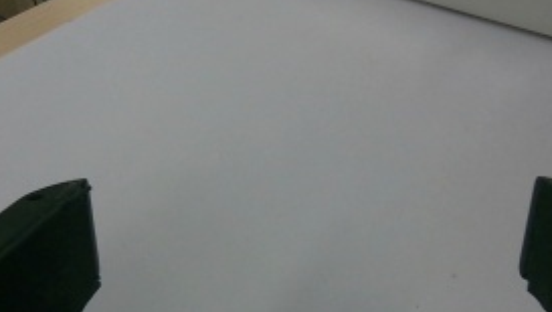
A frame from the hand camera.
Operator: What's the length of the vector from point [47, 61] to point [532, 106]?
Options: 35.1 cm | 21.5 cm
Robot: 35.1 cm
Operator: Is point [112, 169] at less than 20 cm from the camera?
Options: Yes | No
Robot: No
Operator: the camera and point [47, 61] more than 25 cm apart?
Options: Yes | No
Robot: Yes
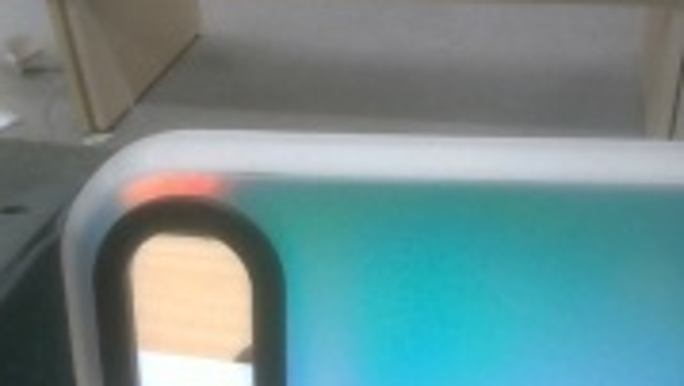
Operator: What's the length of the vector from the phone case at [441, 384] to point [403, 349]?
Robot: 0.5 cm.
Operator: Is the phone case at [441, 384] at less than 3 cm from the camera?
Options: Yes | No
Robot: No
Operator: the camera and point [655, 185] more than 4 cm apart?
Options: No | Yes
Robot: Yes
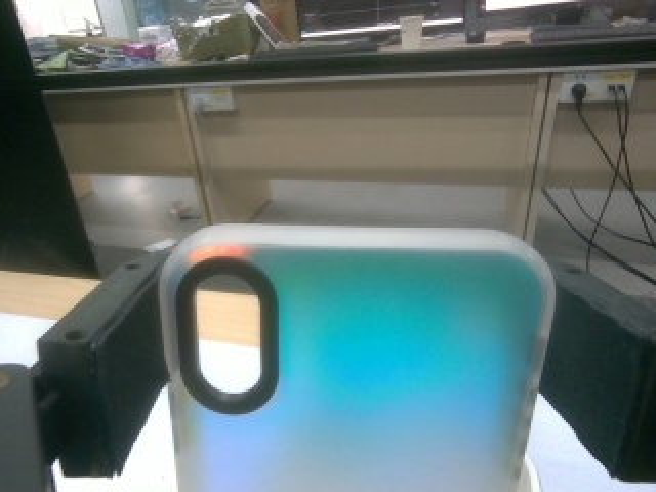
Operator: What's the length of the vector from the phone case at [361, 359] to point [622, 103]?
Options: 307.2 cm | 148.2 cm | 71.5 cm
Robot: 148.2 cm
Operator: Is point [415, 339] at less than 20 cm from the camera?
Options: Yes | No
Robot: Yes
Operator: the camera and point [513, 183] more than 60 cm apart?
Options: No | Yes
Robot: Yes
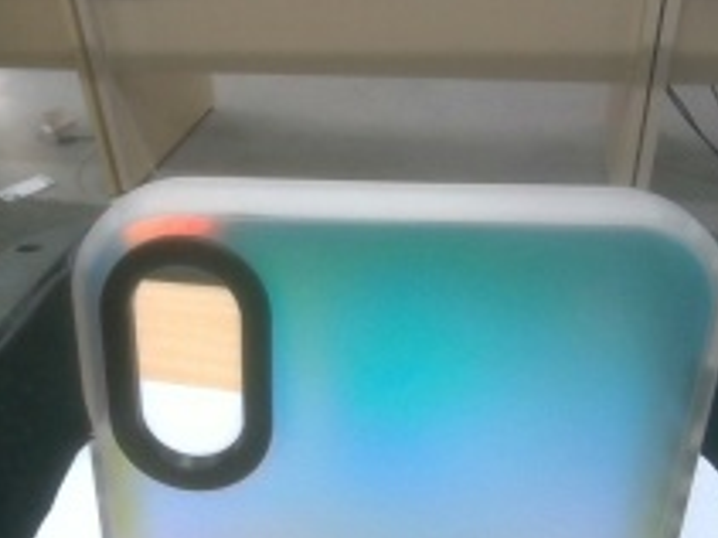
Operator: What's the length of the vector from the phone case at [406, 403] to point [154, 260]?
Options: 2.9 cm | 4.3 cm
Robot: 2.9 cm
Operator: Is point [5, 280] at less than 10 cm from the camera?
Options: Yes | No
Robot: Yes
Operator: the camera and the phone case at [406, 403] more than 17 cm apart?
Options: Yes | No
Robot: No
